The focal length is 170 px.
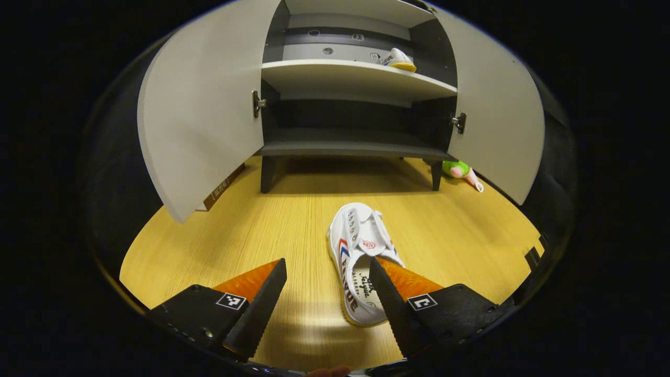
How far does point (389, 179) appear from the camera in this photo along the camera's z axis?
46.7 cm

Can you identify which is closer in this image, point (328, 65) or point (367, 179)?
point (328, 65)

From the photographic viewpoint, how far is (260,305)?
0.074 meters

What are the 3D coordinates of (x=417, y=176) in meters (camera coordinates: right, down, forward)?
(0.270, -0.050, 0.488)

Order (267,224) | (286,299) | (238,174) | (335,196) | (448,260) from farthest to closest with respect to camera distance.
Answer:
(238,174)
(335,196)
(267,224)
(448,260)
(286,299)

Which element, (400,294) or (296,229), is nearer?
(400,294)

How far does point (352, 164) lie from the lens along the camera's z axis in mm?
551

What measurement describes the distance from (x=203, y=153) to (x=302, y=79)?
313 millimetres

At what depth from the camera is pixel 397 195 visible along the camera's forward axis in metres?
0.391

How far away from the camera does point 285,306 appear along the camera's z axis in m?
0.160

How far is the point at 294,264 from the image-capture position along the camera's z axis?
225mm

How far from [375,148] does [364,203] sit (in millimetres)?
137

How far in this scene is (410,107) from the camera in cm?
49.6

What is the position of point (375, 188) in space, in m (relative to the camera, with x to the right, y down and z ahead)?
(0.107, -0.005, 0.421)

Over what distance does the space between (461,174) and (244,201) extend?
2.052ft

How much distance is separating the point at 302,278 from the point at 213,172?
19.9 centimetres

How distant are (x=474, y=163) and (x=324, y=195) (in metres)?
0.354

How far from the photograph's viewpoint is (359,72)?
262mm

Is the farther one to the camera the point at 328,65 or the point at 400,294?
the point at 328,65

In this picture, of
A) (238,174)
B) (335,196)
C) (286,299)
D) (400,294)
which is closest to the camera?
(400,294)

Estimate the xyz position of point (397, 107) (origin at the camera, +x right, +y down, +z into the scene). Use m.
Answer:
(0.226, -0.332, 0.498)

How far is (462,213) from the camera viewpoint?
0.316 meters

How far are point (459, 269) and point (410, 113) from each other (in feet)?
1.884
